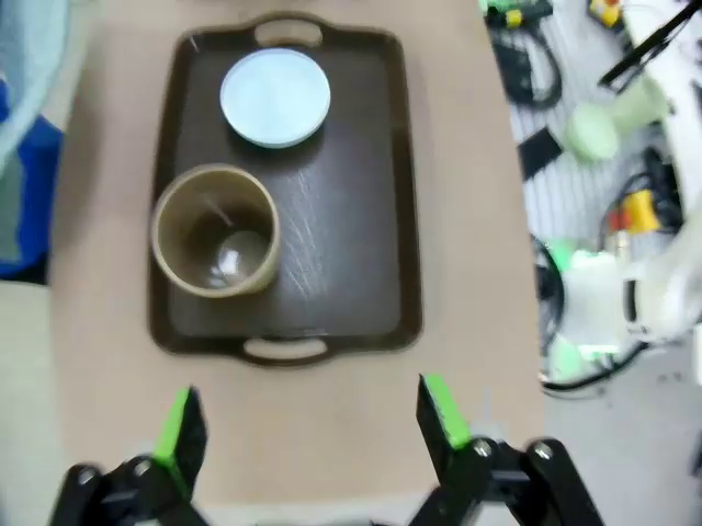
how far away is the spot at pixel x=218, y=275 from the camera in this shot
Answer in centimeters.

40.5 centimeters.

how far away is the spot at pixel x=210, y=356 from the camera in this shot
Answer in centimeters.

37.5 centimeters.

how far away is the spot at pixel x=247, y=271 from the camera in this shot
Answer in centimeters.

40.8 centimeters.

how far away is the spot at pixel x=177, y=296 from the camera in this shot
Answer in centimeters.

40.0 centimeters.

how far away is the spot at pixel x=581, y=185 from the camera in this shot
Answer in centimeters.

64.4 centimeters.

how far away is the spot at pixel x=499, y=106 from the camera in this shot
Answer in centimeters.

48.1 centimeters.

